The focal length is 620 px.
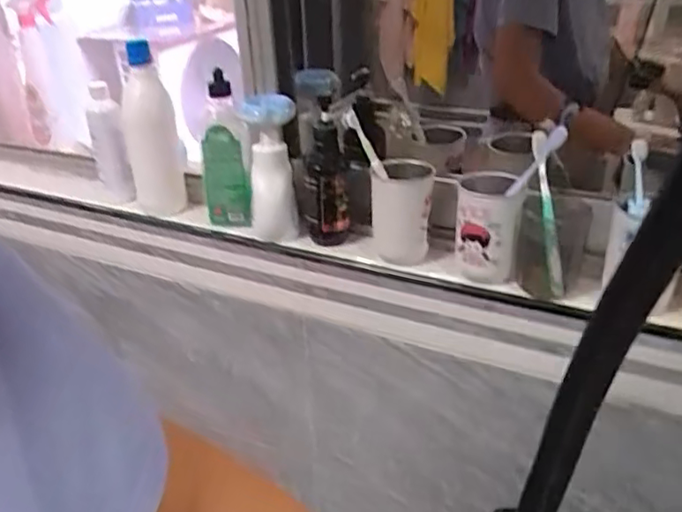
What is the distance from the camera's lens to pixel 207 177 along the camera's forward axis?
0.898 m

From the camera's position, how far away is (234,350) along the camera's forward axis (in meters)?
1.021

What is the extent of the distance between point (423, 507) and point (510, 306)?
1.339ft

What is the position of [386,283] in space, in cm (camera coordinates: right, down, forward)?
(6.0, 3.6, 80.6)

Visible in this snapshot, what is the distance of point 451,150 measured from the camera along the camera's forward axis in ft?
2.901

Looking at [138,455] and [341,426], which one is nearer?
[138,455]

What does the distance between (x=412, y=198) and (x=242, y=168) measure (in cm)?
25.2

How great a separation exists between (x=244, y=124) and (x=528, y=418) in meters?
0.544

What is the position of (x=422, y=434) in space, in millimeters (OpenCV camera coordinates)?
(119, 261, 903)

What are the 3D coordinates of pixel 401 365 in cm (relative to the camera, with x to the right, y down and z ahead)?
(8.4, 15.0, 84.8)

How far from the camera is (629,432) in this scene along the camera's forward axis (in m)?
0.737

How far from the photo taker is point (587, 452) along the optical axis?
79.7cm

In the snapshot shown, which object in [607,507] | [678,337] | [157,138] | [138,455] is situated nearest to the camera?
[138,455]

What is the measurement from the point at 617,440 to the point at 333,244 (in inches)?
17.14

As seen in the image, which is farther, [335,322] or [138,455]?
[335,322]

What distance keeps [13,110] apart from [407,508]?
1.078 metres

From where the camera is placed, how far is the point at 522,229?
29.15 inches

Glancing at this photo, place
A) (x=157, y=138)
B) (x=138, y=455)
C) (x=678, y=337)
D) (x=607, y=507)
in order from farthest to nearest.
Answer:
(x=157, y=138) > (x=607, y=507) > (x=678, y=337) > (x=138, y=455)

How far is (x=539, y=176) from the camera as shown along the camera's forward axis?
2.436 feet

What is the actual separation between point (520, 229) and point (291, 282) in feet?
1.060

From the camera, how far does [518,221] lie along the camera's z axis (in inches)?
28.64

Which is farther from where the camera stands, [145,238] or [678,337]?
[145,238]

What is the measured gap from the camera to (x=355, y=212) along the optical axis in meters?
0.896
